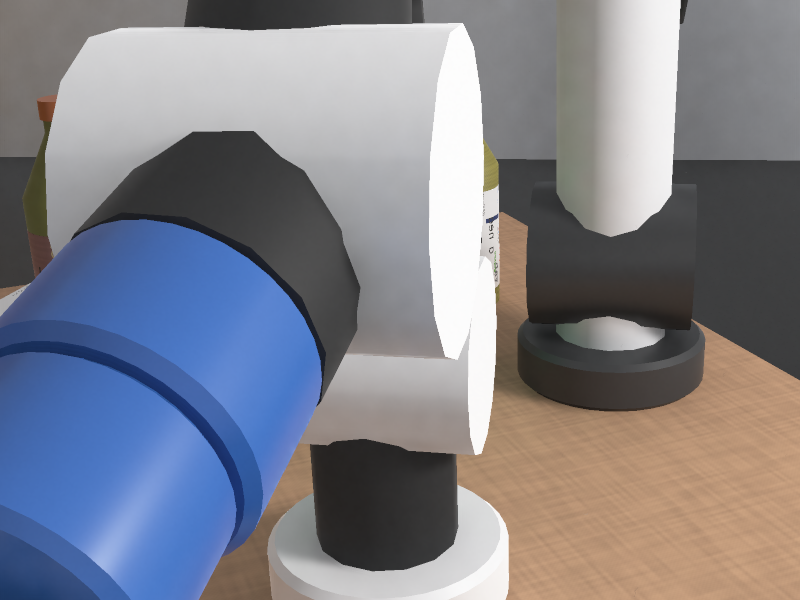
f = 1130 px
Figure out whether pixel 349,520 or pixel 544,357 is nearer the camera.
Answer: Pixel 349,520
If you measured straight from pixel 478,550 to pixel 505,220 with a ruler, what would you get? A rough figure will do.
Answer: ~679 mm
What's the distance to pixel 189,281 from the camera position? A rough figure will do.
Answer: ~239 mm
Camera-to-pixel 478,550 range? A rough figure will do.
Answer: ~561 mm
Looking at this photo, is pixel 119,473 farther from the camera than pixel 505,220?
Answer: No
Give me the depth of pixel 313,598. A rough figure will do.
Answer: ~535 mm
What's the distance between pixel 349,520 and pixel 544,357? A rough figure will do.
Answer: ~280 mm
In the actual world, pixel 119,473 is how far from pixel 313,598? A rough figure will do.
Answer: ~347 mm
